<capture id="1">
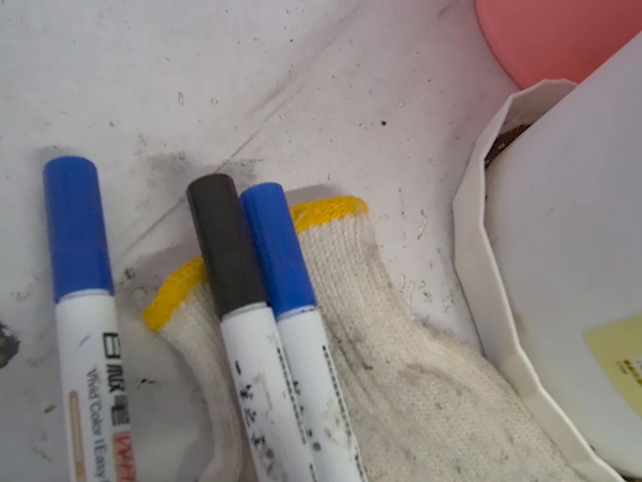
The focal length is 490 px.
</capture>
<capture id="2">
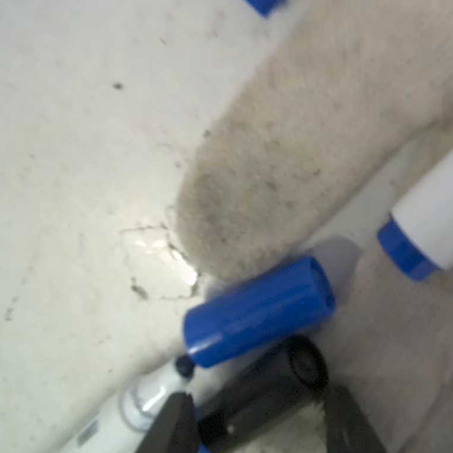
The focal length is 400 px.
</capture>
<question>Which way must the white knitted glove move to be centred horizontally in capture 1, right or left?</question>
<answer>left</answer>
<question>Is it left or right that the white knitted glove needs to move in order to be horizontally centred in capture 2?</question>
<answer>left</answer>
